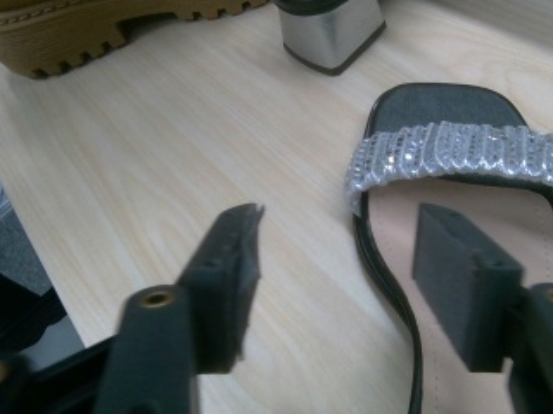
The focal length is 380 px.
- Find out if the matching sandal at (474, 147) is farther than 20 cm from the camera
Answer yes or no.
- no
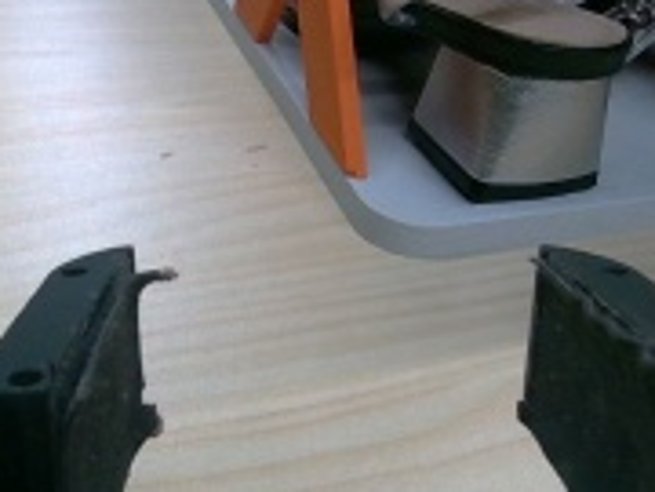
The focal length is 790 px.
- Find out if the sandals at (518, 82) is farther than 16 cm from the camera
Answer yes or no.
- yes
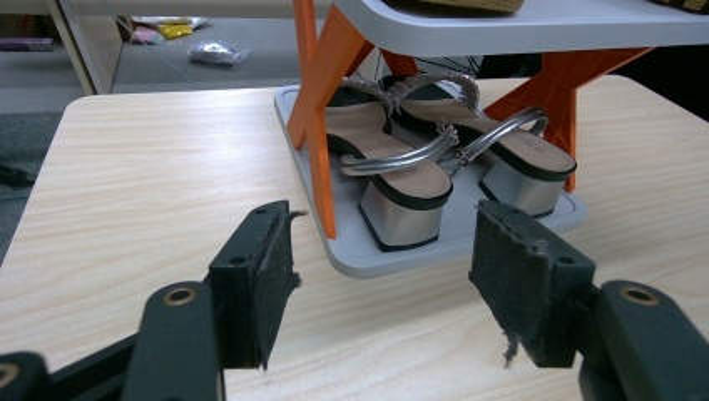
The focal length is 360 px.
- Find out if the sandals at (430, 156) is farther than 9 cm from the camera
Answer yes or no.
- yes
